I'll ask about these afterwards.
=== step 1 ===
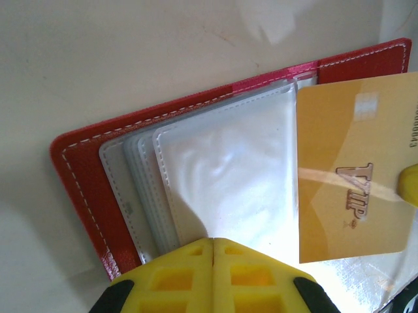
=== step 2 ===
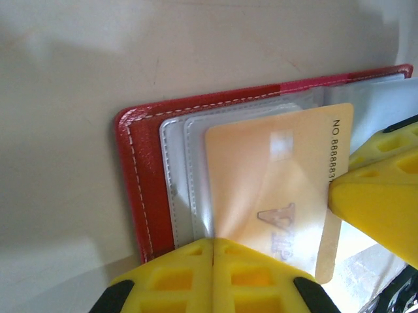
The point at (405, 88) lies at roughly 11.4 cm from the camera.
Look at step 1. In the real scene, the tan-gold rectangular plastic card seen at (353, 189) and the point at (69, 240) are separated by 11.0 cm, point to point.
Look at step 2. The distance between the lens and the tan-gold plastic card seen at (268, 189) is 9.1 cm.
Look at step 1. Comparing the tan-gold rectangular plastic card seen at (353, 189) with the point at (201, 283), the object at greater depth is the tan-gold rectangular plastic card seen at (353, 189).
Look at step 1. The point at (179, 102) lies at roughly 8.2 cm from the camera.
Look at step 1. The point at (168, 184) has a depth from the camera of 8.0 cm.
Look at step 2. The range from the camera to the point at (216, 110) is 7.7 cm.
